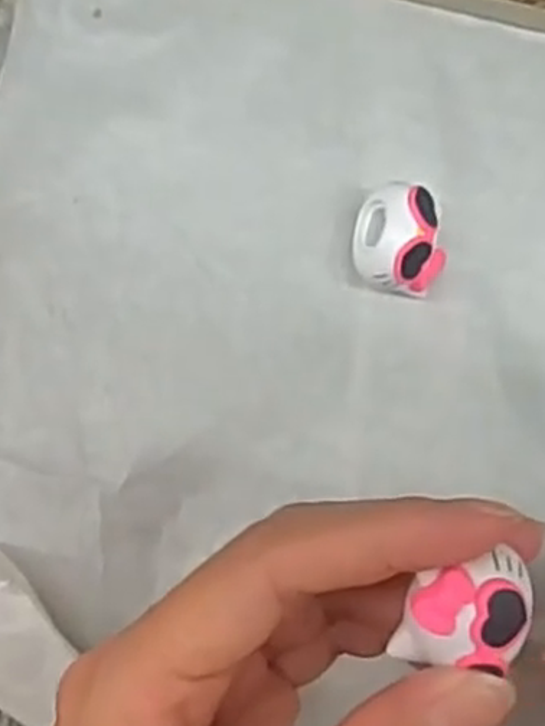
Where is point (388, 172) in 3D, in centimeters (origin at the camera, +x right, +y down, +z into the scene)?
(3.0, -4.9, 26.8)

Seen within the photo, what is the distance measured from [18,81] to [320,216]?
84mm

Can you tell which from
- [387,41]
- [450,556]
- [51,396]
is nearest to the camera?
[450,556]

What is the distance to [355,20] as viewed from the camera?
276 mm

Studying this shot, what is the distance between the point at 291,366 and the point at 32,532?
7.4 centimetres

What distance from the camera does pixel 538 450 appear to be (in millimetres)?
252

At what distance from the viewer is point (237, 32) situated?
0.275 meters

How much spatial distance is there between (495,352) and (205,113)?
3.74 inches

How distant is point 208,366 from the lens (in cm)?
25.4

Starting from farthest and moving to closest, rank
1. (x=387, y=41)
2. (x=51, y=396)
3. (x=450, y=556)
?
(x=387, y=41)
(x=51, y=396)
(x=450, y=556)

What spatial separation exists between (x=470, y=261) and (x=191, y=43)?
0.091 m

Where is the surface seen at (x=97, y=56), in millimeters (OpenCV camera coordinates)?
(-44, -78, 274)

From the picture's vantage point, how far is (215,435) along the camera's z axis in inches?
9.93

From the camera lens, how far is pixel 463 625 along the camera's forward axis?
6.58 inches

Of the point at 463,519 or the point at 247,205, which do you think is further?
the point at 247,205

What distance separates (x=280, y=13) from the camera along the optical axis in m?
0.276

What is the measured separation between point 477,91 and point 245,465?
0.114m

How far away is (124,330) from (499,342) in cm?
9.3

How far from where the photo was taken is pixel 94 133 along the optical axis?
0.268 metres

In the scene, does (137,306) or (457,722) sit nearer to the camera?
(457,722)

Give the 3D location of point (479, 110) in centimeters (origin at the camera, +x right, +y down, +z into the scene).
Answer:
(5.4, -6.5, 27.0)

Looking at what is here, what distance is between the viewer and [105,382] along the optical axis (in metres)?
0.252

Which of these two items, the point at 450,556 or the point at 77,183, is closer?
the point at 450,556
